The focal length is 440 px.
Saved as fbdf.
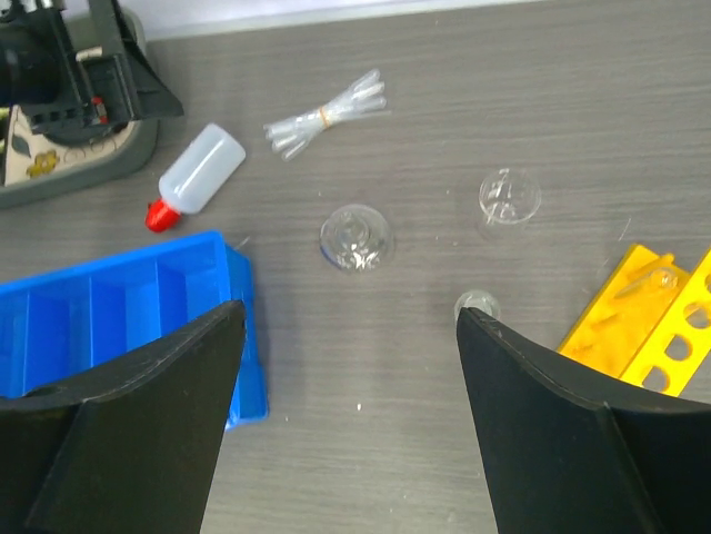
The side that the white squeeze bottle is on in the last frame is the left.
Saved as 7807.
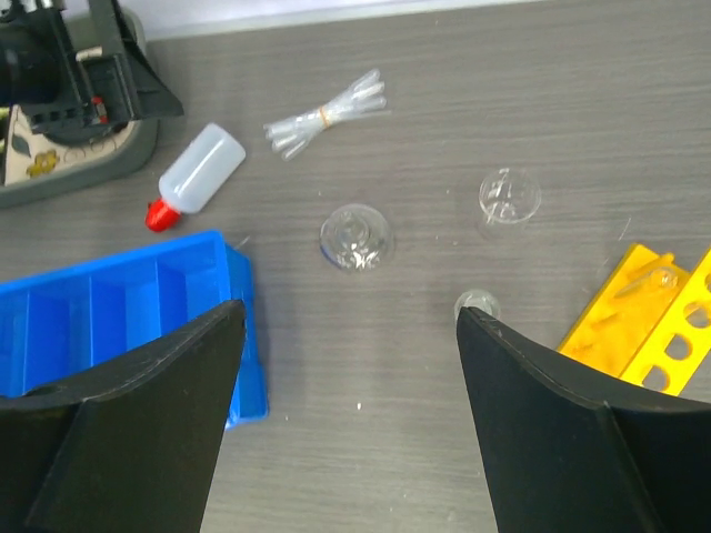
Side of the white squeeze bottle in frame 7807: left.
